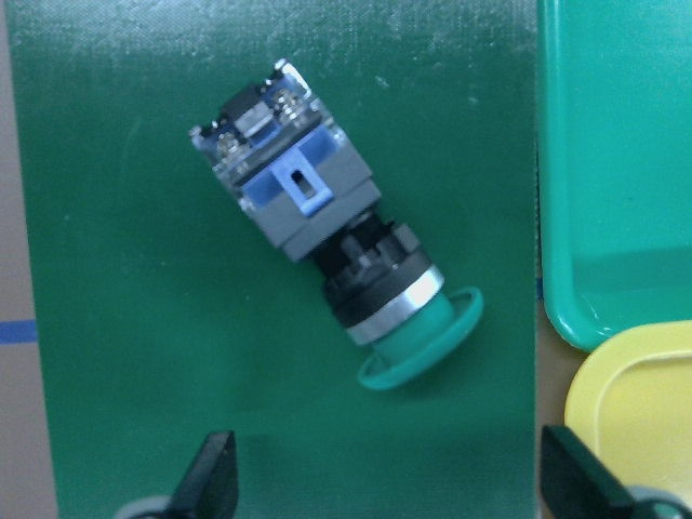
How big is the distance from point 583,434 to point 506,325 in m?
0.08

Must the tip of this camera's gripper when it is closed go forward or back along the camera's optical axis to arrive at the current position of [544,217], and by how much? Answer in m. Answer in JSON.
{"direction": "forward", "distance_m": 0.038}

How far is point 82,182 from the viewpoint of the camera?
143 millimetres

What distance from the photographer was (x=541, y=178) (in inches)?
7.78

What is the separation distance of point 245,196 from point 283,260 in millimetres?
34

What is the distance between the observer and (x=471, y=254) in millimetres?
152

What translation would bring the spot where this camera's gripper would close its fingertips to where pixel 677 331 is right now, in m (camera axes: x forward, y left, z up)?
(0.041, -0.121, 0.029)

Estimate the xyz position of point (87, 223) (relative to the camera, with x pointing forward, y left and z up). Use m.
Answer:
(0.144, 0.075, 0.010)

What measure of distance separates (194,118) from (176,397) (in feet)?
0.27

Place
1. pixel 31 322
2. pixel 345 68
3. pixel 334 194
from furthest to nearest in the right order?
pixel 31 322 > pixel 345 68 > pixel 334 194

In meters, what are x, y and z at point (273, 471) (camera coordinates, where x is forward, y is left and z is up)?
(0.155, 0.023, -0.066)

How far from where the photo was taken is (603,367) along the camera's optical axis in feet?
0.66

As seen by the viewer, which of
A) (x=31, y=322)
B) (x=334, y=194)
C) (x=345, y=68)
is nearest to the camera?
(x=334, y=194)

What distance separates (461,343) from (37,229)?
0.421 feet

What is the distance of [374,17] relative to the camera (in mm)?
144

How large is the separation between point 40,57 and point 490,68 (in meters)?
0.13

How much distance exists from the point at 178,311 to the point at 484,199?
0.318 feet

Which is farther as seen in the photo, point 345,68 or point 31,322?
point 31,322

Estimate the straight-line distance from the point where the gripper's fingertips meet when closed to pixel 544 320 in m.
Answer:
0.10

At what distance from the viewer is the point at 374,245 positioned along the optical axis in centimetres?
12.6

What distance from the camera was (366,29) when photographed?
0.14m

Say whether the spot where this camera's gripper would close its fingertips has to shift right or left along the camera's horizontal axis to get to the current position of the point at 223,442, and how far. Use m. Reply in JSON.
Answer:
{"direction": "left", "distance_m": 0.046}

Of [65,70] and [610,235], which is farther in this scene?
[610,235]

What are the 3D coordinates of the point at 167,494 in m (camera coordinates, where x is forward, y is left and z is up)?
(0.154, 0.056, -0.072)

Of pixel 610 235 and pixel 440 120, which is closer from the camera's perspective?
pixel 440 120

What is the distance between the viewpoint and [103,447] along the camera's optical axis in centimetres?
15.1

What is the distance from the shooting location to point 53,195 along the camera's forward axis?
0.468 feet
